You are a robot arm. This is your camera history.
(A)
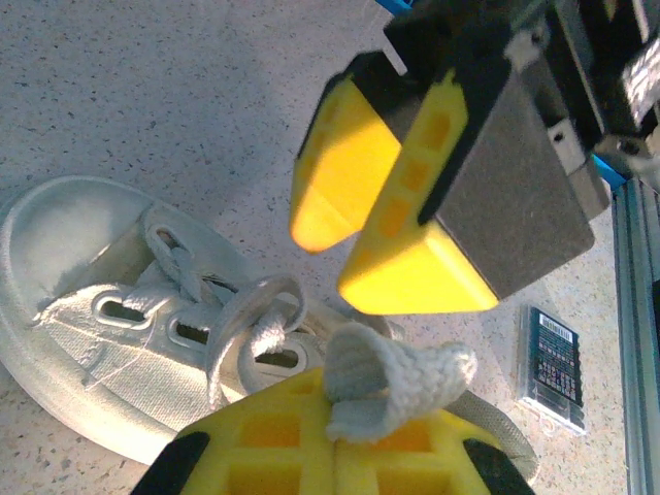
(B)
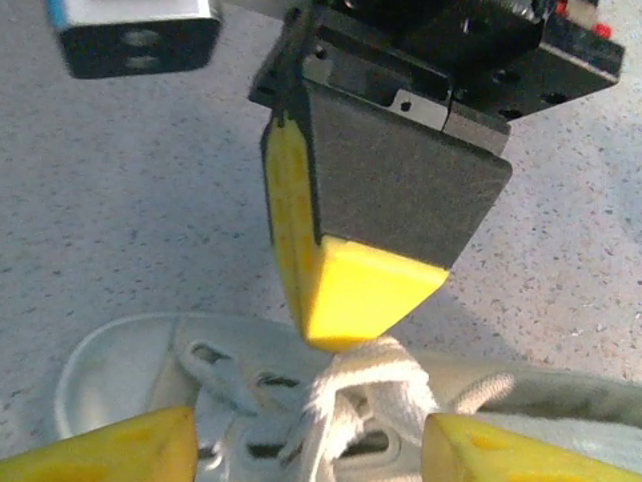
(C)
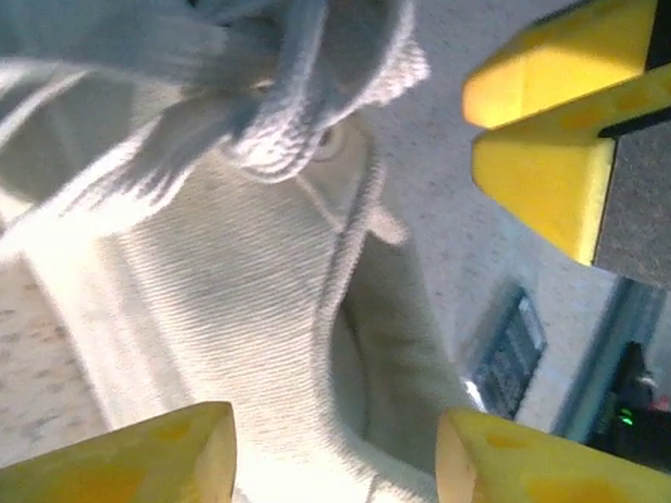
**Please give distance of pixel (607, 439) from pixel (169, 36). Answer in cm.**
45.4 cm

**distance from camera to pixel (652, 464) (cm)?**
41.6 cm

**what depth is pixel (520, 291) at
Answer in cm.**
35.1 cm

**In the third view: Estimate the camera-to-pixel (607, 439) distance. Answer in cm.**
44.6 cm

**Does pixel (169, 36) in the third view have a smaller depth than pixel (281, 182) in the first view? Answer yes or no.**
yes

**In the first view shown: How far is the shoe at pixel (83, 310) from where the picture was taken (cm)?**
15.2 cm

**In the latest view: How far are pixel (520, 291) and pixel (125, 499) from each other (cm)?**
31.1 cm

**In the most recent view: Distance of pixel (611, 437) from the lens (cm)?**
44.6 cm

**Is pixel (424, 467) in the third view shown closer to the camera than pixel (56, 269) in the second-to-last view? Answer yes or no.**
yes

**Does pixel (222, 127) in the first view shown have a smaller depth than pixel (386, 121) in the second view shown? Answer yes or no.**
no

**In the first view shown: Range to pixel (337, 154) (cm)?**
14.8 cm

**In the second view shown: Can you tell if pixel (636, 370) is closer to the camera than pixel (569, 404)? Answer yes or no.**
no

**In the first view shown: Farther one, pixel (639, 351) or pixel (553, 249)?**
pixel (639, 351)

